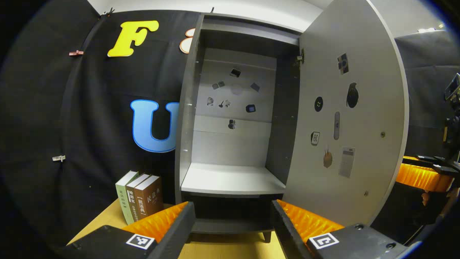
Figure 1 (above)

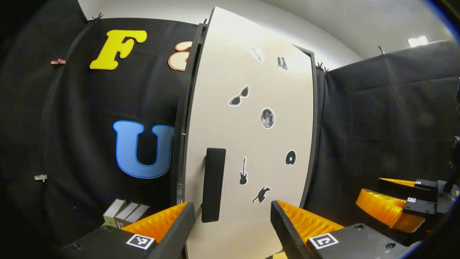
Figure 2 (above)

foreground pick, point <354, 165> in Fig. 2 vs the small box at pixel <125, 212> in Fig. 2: The small box at pixel <125, 212> in Fig. 2
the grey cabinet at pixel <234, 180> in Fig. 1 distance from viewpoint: 57.3 centimeters
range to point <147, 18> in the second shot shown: 70.5 centimeters
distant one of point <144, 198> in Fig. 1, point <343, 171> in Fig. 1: Point <144, 198> in Fig. 1
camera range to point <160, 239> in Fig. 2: 7.4 centimeters
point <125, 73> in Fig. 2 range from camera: 67.9 centimeters
